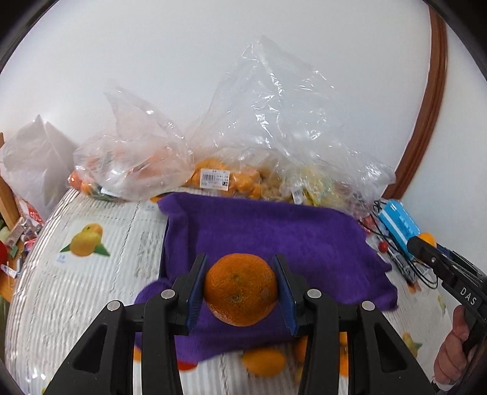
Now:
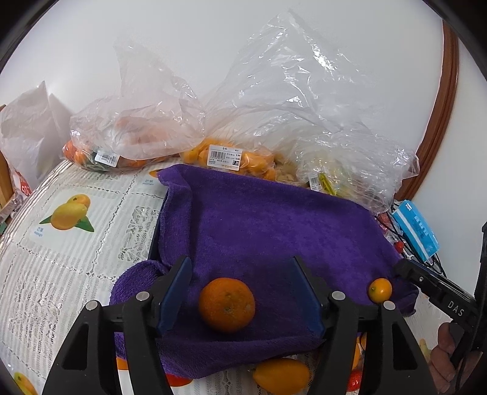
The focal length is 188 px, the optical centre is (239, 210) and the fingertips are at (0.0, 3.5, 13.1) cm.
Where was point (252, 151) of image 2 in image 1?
[238, 173]
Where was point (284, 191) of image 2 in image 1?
[268, 207]
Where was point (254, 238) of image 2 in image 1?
[242, 250]
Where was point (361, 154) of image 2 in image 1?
[337, 169]
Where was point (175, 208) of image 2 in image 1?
[175, 232]
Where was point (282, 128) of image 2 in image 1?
[262, 151]
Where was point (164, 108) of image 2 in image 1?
[156, 146]
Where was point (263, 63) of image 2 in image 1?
[239, 99]
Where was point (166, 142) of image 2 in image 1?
[161, 177]
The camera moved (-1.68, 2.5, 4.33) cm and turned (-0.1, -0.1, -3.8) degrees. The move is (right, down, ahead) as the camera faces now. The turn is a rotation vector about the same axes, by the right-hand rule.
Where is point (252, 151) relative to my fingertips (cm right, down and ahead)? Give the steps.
Match in image 1: (238, 173)
Lens distortion: small
With the camera's turn undone = (238, 173) rotated by (0.1, 0.1, 3.8) degrees = (241, 173)
Shift in y = 173 - 151 = 22 px
Pixels from centre = 173 - 210 = -37 px
Depth = (focal length * move down - pixels from centre * move ahead) / shift = (188 * 2.5 - (-37) * 4.33) / 22 = (470 - (-160.21)) / 22 = 630.21 / 22 = 28.6 cm
Right of the camera: about 2.0 cm
Down from the camera: about -9.4 cm
From the fingertips = (right, down, depth) - fingertips = (2.0, -9.4, 28.6) - (0.0, 3.5, 13.1) = (2.0, -12.9, 15.5) cm
Between the fingers? no
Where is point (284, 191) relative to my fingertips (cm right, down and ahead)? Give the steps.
Match in image 1: (268, 207)
Lens distortion: small
With the camera's turn undone = (268, 207) rotated by (0.1, 0.1, 3.8) degrees = (268, 209)
Shift in y = 209 - 191 = 18 px
Pixels from centre = 209 - 210 = -1 px
Depth = (focal length * move down - pixels from centre * move ahead) / shift = (188 * 2.5 - (-1) * 4.33) / 18 = (470 - (-4.33)) / 18 = 474.33 / 18 = 26.4 cm
Right of the camera: about 6.5 cm
Down from the camera: about -2.7 cm
From the fingertips = (right, down, depth) - fingertips = (6.5, -2.7, 26.4) - (0.0, 3.5, 13.1) = (6.5, -6.2, 13.3) cm
Between the fingers? no
